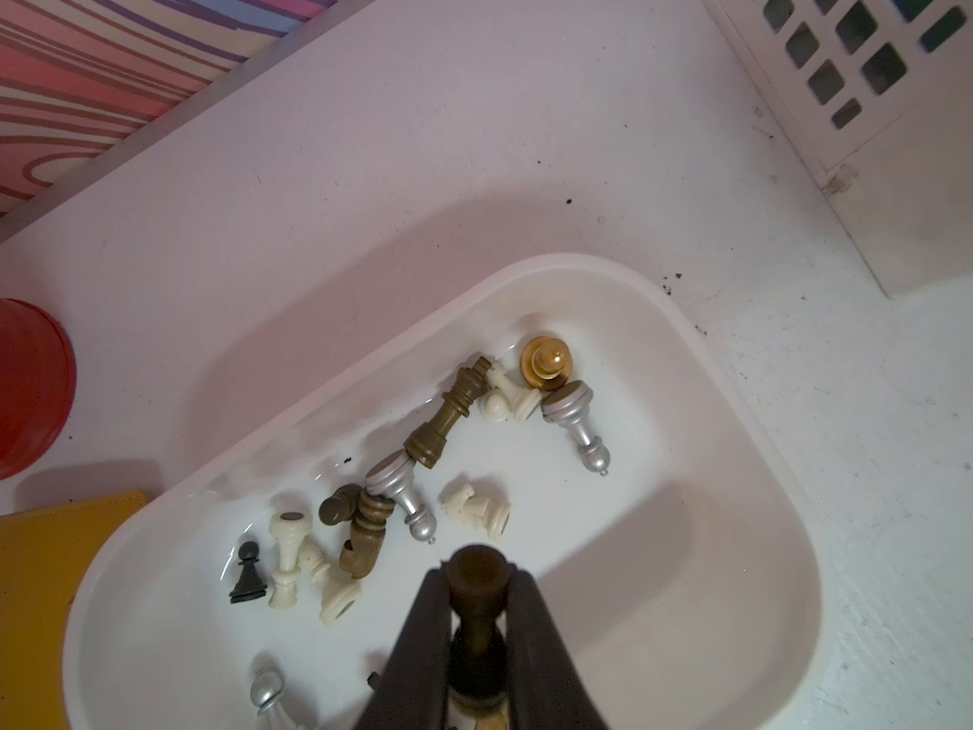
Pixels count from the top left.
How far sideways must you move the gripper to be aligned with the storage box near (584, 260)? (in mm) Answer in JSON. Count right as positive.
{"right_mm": 40}

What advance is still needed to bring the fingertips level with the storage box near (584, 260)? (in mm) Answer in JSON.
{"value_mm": 88}

